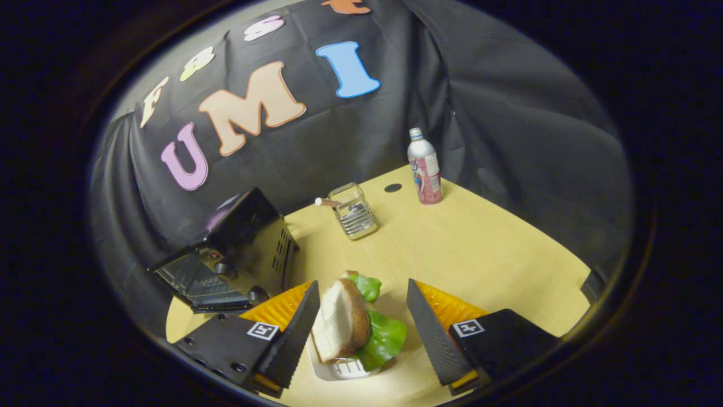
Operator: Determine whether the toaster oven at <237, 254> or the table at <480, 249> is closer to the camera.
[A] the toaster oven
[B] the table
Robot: [A]
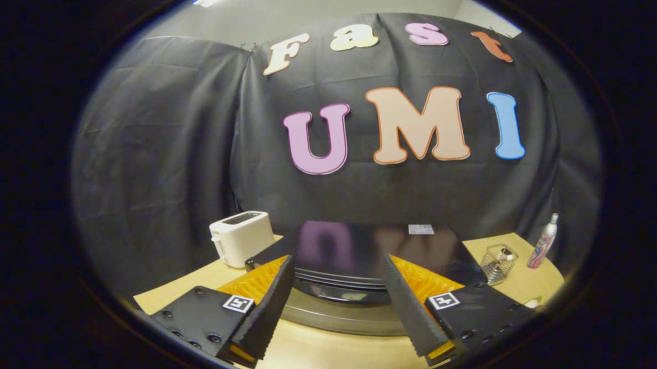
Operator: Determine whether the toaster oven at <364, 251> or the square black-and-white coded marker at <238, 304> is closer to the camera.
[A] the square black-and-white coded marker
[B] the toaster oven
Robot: [A]
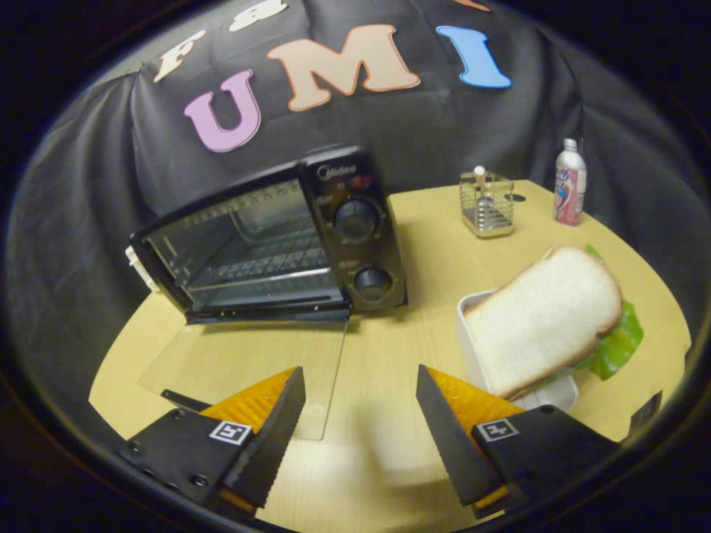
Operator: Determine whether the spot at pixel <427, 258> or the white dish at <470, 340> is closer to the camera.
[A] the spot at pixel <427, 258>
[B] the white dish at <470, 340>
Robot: [B]
